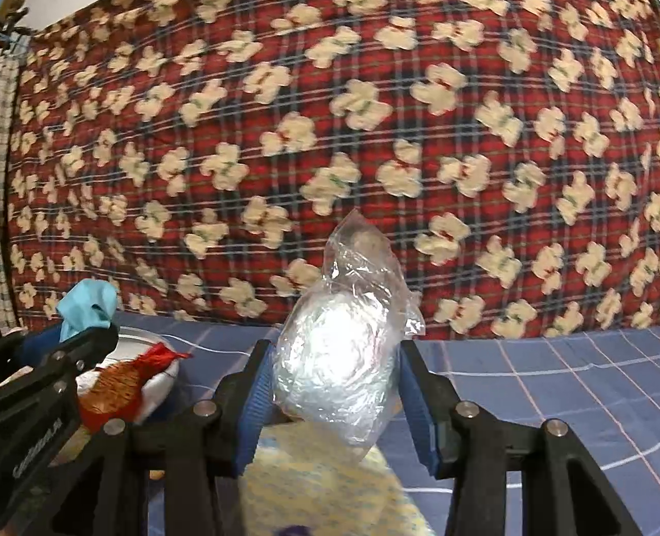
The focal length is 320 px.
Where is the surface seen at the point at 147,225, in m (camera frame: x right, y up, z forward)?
(-0.309, 0.071, 0.467)

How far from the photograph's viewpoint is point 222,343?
0.430 meters

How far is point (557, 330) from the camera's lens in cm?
42.1

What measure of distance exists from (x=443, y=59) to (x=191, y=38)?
41.7cm

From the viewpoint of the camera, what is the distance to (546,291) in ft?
1.354

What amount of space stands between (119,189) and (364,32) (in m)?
0.480

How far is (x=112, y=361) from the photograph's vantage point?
328 millimetres

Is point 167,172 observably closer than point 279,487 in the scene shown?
No

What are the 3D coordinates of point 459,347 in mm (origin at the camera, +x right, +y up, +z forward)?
(185, -115, 416)

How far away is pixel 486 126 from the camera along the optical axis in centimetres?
36.3

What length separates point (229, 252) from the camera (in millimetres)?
456

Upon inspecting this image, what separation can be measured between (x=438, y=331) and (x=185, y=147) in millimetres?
484

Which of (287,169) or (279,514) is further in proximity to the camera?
(287,169)

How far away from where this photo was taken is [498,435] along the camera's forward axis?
0.062 metres

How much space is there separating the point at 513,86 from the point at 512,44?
6.8cm

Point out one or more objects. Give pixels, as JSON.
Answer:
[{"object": "clear plastic bag", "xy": [345, 349]}]

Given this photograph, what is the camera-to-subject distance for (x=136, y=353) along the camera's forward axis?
0.332 meters

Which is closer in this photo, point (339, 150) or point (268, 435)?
point (268, 435)
